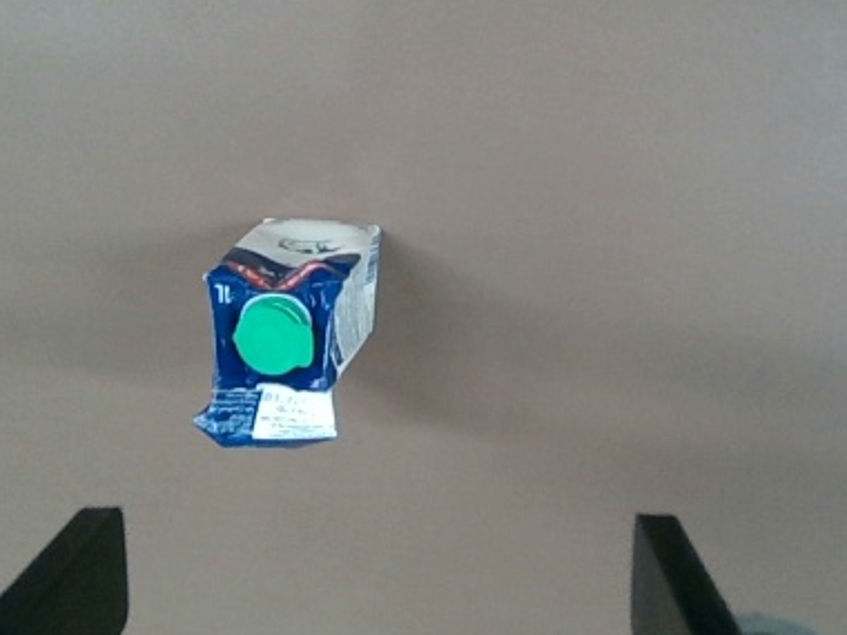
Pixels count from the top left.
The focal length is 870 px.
Prompt: Which side of the fingers is the carton near column 286, row 330 on, and how far over? In cm, please. Answer in JSON. Positive means right.
Response: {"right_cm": -5.2}

Prompt: Guess how far the carton near column 286, row 330 is from the lens. In cm, please. Answer in JSON.
Response: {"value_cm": 35.2}

